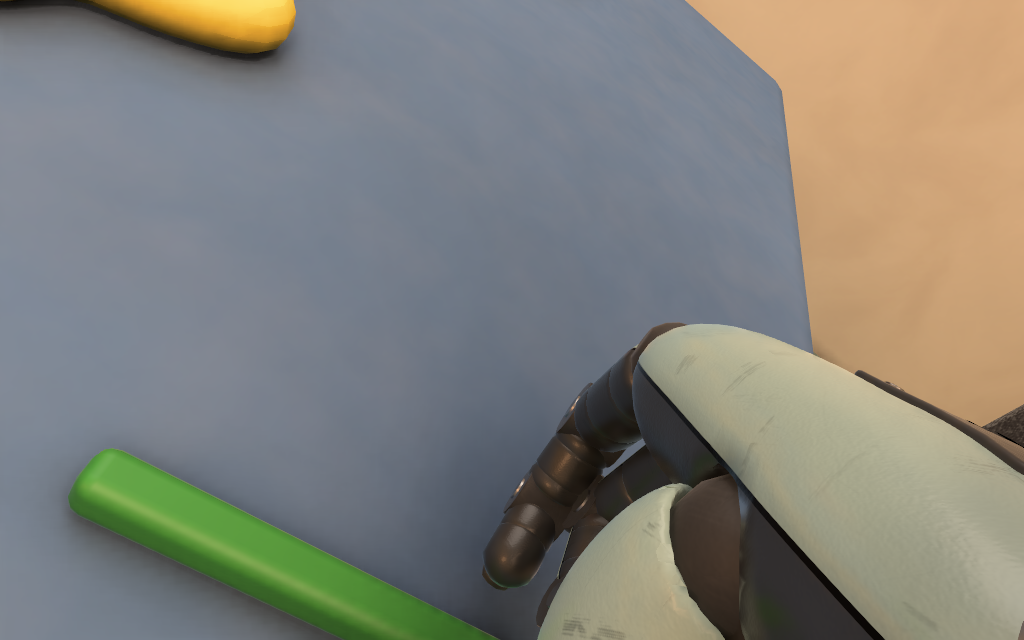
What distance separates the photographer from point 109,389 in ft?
0.542

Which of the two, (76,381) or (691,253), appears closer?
(76,381)

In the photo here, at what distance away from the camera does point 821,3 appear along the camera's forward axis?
1.803 meters

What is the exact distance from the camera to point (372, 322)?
0.747 ft

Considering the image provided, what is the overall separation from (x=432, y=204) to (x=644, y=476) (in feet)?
0.538

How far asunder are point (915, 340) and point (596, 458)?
236.8 cm

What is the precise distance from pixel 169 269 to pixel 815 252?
2.200m

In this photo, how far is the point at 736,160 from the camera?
57.8 cm

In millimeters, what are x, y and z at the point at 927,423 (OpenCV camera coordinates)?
(46, 11, 79)

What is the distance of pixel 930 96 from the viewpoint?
6.058ft

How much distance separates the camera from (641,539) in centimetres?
8.8

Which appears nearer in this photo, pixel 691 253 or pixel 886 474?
pixel 886 474

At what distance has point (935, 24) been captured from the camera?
69.34 inches

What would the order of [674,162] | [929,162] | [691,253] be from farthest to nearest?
[929,162] → [674,162] → [691,253]

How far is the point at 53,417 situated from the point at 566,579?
4.76 inches

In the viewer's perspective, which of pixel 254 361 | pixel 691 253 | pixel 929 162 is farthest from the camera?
pixel 929 162

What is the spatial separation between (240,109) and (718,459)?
0.734 feet

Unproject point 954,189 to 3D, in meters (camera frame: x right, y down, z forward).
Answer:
(1.198, -0.353, 1.949)

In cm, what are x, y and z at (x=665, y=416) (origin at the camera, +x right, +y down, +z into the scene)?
(2.3, 1.5, 11.0)

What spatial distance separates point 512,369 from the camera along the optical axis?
253 mm

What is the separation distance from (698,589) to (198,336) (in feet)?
0.490

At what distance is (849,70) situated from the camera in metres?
1.865

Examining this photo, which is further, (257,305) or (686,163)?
(686,163)
